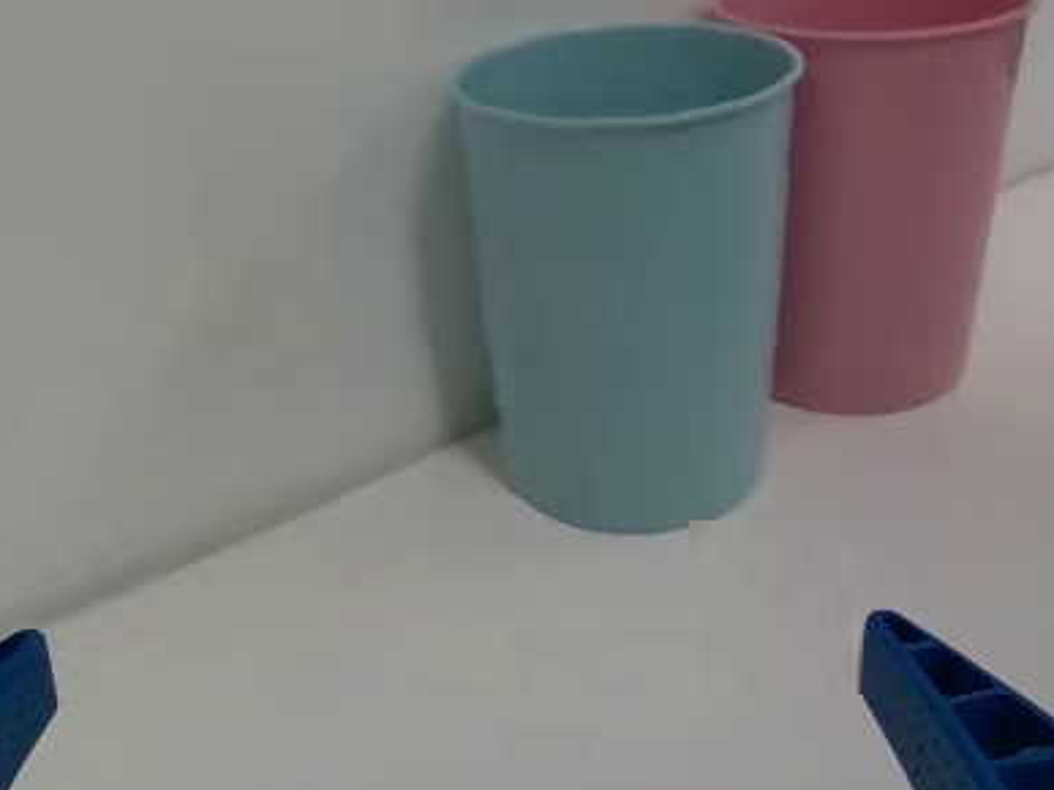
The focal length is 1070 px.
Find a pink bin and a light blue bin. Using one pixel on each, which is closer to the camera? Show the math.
Pink bin: at (900, 118), depth: about 53.1 cm
Light blue bin: at (627, 227), depth: about 46.5 cm
Comparison: 46.5 < 53.1
Closer to the camera: light blue bin
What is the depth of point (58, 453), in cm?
51.6
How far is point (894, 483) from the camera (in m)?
0.573
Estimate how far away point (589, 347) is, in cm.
50.0
